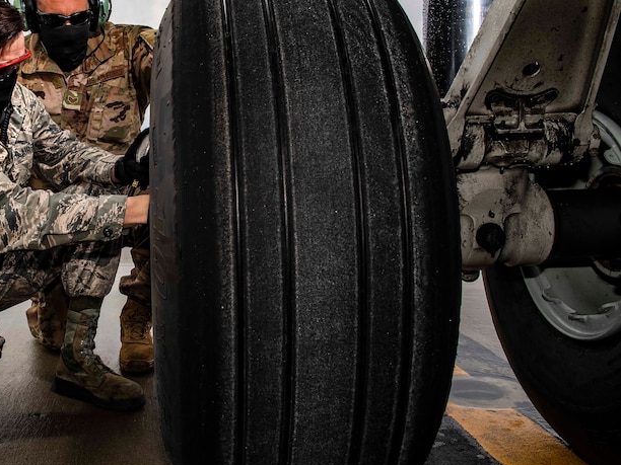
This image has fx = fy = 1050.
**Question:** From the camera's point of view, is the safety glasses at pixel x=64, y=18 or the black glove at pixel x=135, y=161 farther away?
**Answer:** the safety glasses

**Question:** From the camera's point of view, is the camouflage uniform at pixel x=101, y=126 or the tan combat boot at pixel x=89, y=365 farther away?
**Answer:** the camouflage uniform

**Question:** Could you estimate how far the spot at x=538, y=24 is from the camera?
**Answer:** 1.78 meters

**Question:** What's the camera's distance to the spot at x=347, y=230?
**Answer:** 1.61 meters

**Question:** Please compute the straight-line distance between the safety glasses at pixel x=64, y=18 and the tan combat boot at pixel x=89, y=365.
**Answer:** 0.96 meters

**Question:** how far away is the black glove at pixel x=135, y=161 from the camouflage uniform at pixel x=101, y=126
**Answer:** 0.65 meters

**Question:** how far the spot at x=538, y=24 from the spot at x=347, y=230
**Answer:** 0.51 meters

